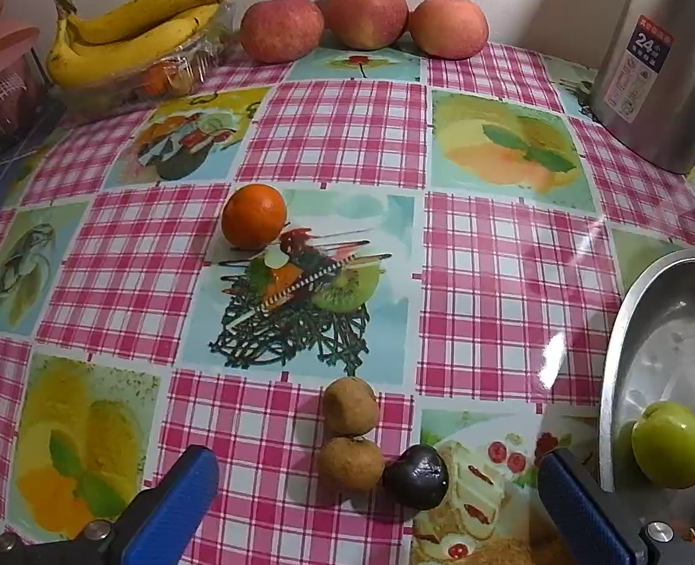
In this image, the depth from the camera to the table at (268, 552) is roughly 14 centimetres.
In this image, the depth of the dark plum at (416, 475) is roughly 14 centimetres.
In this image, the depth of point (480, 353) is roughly 18 centimetres.
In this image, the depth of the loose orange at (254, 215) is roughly 20 centimetres.
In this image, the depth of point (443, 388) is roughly 17 centimetres.
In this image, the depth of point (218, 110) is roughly 29 centimetres.
